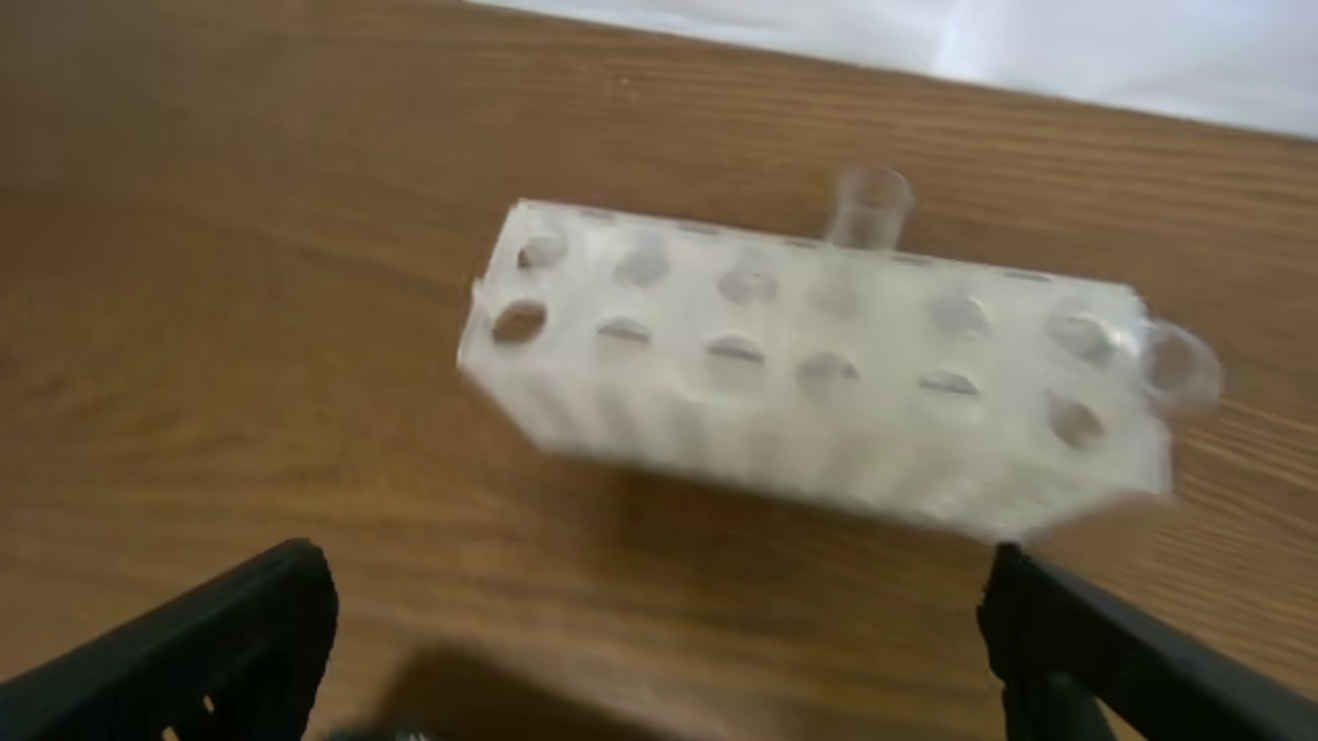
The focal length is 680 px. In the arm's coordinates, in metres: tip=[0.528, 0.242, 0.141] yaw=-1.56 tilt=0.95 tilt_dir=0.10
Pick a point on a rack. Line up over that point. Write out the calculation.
Rack: pixel (826, 402)
Spot straight below the gripper: (707, 651)
Gap right in the picture ≈ 0.036 m
Gap up in the picture ≈ 0.056 m
Picture right, in the arm's axes = (cos(yaw), sin(yaw)) = (cos(-1.56), sin(-1.56)) = (0.011, -1.000)
Picture up, in the arm's axes = (-sin(yaw), cos(yaw)) = (1.000, 0.011)
Move = gap right × picture right + gap up × picture up = 0.036 × (0.011, -1.000) + 0.056 × (1.000, 0.011) = (0.056, -0.035) m
Goal = tip + move = (0.528, 0.242) + (0.056, -0.035) = (0.584, 0.207) m
Distance to move = √(0.056² + (-0.035)²) = 0.066 m
Lined up before moving (within 0.02 m)? 0.066 ≥ 0.02, so no
